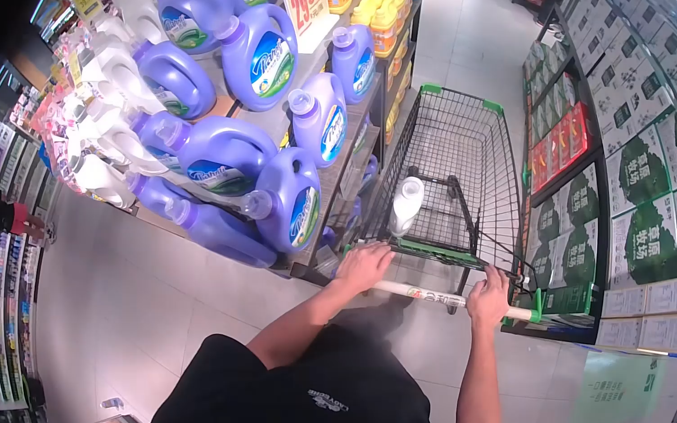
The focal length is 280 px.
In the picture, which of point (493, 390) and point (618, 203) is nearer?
point (493, 390)

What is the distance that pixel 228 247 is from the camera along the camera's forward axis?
1.851 feet

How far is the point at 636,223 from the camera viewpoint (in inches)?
19.06

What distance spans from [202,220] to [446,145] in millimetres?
1081

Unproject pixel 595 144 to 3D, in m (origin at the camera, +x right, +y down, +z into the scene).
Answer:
(1.065, -0.347, 0.772)

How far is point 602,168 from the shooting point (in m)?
0.709

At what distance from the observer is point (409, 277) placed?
4.916ft

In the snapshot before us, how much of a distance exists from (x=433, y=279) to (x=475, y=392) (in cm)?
107.3

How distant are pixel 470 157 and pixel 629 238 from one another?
2.617 ft

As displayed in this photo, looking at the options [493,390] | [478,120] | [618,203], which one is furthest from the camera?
[478,120]

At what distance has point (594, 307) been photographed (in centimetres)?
58.9

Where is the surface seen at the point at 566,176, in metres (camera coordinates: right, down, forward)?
(1.077, -0.214, 0.997)

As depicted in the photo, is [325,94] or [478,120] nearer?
[325,94]

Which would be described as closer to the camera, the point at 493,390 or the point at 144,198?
the point at 493,390

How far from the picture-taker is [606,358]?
1.026 m

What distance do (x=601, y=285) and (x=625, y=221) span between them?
246 mm

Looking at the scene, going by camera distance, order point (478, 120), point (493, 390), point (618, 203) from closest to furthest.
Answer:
point (493, 390), point (618, 203), point (478, 120)

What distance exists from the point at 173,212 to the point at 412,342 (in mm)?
1317

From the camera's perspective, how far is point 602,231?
66.6 cm

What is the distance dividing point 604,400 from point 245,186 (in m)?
2.602

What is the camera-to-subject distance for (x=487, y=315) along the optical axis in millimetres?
509

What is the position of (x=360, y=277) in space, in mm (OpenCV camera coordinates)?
(45, 138, 566)

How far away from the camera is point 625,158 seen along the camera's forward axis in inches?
22.33
